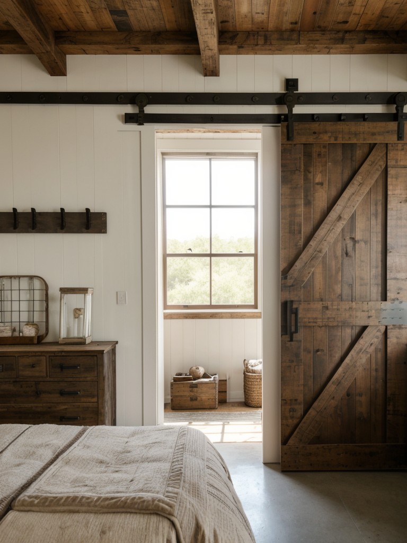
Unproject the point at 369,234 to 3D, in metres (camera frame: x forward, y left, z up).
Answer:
(3.14, -1.23, 0.27)

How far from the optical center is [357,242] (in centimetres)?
314

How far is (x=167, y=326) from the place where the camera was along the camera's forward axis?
465 centimetres

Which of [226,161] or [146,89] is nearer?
[146,89]

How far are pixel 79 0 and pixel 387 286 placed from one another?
9.30 feet

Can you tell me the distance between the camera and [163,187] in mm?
4703

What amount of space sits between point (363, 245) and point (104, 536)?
263cm

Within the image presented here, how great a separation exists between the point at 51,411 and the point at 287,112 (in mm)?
2691

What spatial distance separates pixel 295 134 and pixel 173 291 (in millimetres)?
2273

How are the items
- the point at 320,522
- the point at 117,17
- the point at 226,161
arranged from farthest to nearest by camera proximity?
the point at 226,161 > the point at 117,17 > the point at 320,522

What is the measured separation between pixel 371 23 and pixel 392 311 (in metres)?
2.04

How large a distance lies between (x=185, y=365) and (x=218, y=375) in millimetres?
374

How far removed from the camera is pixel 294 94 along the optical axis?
316 cm

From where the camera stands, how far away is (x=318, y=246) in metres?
3.12

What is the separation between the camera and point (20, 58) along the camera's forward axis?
317 centimetres

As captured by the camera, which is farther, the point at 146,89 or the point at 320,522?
the point at 146,89

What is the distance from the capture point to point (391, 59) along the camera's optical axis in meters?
3.18

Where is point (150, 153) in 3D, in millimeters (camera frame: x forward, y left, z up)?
(3182, 398, 881)

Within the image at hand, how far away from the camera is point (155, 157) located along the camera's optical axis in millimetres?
3180

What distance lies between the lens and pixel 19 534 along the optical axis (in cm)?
113

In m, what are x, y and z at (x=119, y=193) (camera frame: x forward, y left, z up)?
(3.19, 0.63, 0.59)

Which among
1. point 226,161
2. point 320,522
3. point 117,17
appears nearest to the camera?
point 320,522
